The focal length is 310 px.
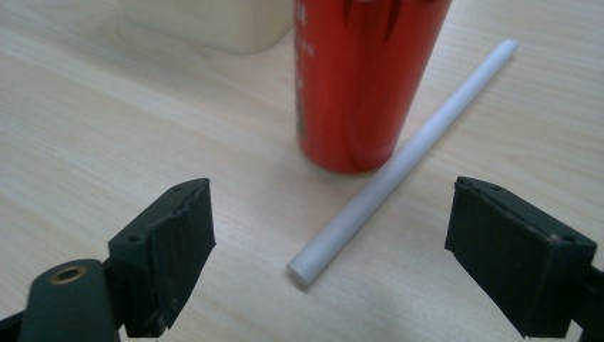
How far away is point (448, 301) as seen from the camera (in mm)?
134

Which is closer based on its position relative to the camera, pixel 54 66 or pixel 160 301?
pixel 160 301

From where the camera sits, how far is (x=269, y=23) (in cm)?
21.6

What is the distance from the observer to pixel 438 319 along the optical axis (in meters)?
0.130

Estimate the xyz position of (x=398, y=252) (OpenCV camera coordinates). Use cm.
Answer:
(4.6, 3.9, 14.6)

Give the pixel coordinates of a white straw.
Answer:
(399,164)

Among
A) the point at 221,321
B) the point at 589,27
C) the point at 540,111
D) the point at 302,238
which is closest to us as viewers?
the point at 221,321

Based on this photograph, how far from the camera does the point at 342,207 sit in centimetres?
15.6

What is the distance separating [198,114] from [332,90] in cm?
10.1

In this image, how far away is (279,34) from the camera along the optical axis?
0.233 metres

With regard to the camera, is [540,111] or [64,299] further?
[540,111]

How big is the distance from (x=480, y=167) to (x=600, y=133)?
3.37 inches

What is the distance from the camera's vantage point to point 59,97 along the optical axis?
0.203 meters

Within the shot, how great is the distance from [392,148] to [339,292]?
7.9 centimetres

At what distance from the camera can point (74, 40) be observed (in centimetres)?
23.8

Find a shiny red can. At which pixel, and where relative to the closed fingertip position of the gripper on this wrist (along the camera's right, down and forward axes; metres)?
[363,79], offset (0.016, -0.043, 0.010)

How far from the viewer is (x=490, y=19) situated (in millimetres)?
258

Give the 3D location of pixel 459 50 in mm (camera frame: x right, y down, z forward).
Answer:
(120, -91, 233)

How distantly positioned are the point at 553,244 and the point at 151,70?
238mm
